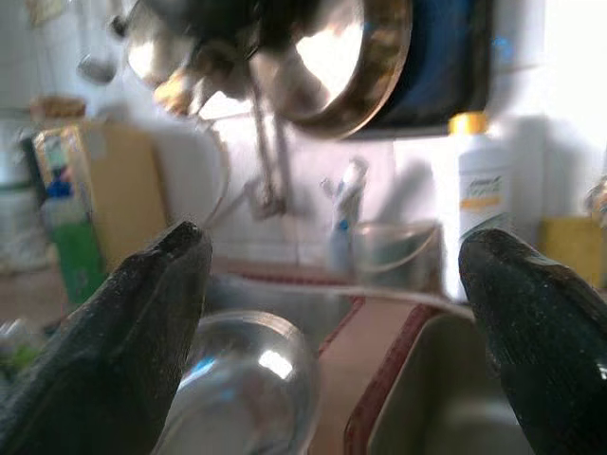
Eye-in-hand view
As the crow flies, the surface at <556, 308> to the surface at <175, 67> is 63.9 centimetres.
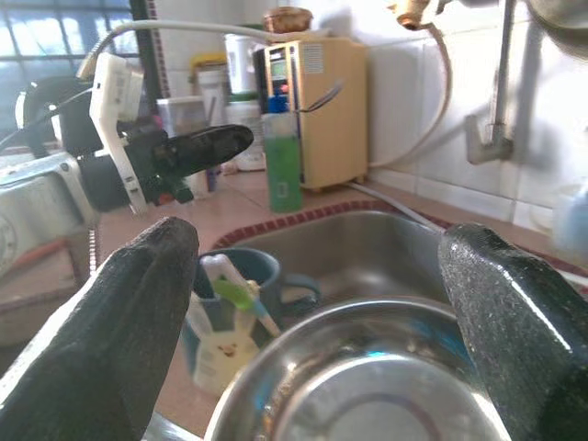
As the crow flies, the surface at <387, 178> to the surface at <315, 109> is 21.7 centimetres.
